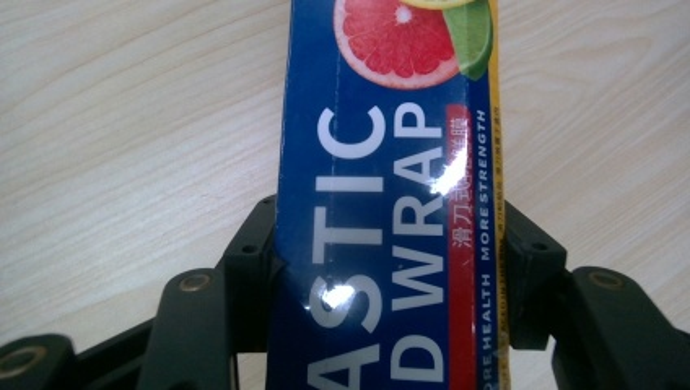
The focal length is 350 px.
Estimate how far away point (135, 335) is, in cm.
6.4
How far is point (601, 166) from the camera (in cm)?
20.9
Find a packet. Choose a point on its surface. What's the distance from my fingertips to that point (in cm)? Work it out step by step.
Where the fingertips would meet: pixel (375, 218), depth ≈ 11.4 cm
Packet: pixel (389, 320), depth ≈ 7.0 cm
Ahead = object depth - fingertip depth = 7.0 - 11.4 = -4.4 cm
Right of the fingertips ≈ -0.1 cm
Down from the fingertips ≈ 1.8 cm
Distance = sqrt(ahead^2 + right^2 + down^2) = sqrt((-4.4)^2 + (-0.1)^2 + 1.8^2) = 4.8 cm
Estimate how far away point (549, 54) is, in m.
0.21
